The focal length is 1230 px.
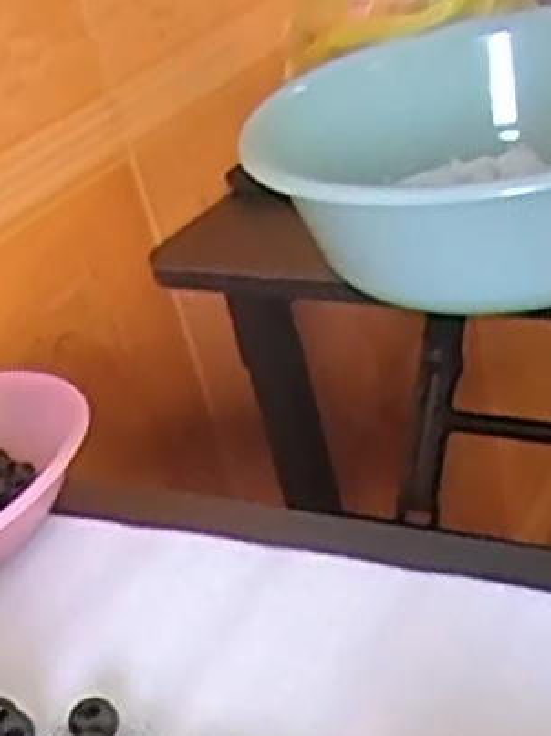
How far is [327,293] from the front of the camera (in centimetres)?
77.7

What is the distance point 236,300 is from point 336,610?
0.38 m

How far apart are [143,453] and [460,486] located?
97.0cm

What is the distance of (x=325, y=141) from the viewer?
74.8 centimetres

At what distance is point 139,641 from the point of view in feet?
1.60

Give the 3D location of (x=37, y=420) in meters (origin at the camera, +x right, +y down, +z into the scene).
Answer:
(-0.116, 0.027, 0.623)

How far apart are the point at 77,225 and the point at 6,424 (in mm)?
232

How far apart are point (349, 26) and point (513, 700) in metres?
0.57

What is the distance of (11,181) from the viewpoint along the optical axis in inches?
30.69

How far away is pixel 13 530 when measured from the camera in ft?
1.84

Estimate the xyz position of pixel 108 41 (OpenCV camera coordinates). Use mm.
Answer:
(-104, -204, 834)

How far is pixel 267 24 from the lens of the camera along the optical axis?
96.2 centimetres

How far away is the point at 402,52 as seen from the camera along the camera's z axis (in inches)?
29.19

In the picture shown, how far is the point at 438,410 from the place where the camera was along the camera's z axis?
871mm

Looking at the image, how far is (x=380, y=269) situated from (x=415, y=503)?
27.0cm

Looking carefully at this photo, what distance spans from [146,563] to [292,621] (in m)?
0.09

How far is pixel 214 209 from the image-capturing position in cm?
93.8

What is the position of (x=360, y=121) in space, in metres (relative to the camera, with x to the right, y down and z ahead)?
(0.052, -0.145, 0.758)
